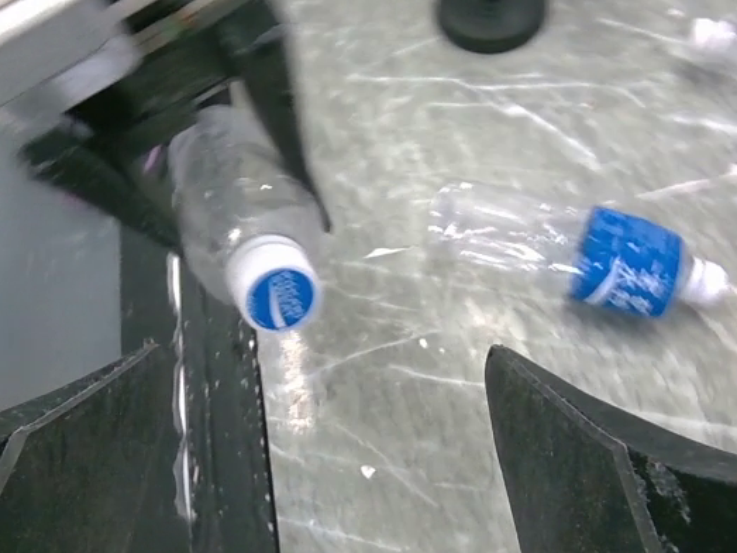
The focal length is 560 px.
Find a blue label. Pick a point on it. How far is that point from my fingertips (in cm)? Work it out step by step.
Where the fingertips would meet: at (326, 359), depth: about 14.9 cm
Blue label: at (632, 257), depth: about 38.1 cm
Ahead = object depth - fingertip depth = 38.1 - 14.9 = 23.2 cm
Right of the fingertips: about 20.4 cm
Down from the fingertips: about -4.2 cm
Straight-line distance = sqrt(ahead^2 + right^2 + down^2) = sqrt(23.2^2 + 20.4^2 + (-4.2)^2) = 31.2 cm
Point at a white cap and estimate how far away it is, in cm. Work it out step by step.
Pixel: (271, 275)
Edges: (235, 302), (311, 265)
Apparent size = sqrt((311 - 235)^2 + (302 - 265)^2) = 85 px
Physical size: about 3.0 cm
Distance from the camera = focal length * physical size / apparent size = 560 * 3.0 / 85 = 19.8 cm
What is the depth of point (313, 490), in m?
0.411
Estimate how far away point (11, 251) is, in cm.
53.2
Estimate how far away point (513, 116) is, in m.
0.500
